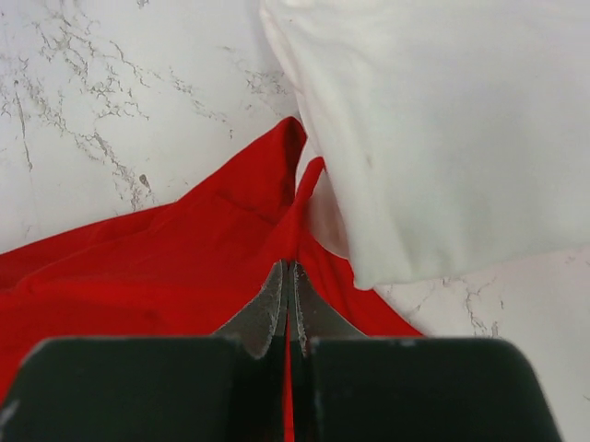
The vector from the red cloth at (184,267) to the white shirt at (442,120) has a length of 234 mm.
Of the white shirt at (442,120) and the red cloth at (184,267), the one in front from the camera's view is the white shirt.
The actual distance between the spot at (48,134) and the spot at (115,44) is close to 113 mm.
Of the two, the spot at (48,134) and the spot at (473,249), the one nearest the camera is the spot at (473,249).
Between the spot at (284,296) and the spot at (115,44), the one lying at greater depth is the spot at (115,44).
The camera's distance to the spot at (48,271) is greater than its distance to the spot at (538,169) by 165 mm.
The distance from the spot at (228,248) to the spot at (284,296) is 210 mm.
